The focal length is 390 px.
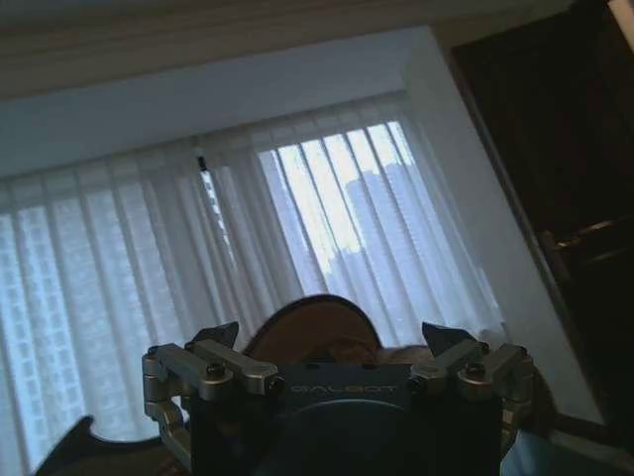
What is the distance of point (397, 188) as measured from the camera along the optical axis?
2808 mm

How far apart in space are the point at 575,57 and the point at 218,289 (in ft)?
7.580

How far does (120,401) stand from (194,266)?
861mm

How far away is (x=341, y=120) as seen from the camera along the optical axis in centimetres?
287.5

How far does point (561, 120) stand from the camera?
1.840 metres

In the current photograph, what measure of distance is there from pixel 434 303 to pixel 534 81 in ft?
4.727

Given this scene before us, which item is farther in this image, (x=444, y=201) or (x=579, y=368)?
(x=444, y=201)

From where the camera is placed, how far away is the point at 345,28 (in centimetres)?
192.7

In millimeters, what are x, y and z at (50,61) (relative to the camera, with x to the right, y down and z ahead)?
(-1103, -750, 1615)

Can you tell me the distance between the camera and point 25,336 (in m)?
2.155

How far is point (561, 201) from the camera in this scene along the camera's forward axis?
1.763 metres

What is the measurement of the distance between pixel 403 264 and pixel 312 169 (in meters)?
0.916

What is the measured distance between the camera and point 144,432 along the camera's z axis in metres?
2.135

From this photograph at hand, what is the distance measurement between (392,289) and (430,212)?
655 millimetres

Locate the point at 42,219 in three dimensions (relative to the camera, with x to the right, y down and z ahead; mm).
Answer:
(-1632, -124, 2320)

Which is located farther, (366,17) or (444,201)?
(444,201)

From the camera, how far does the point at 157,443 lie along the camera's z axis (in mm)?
1582

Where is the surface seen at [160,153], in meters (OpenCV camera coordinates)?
(-1.001, -0.576, 2.555)

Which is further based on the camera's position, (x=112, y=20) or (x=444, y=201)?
(x=444, y=201)

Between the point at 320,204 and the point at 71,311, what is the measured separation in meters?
1.656

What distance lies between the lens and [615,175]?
1.789 meters
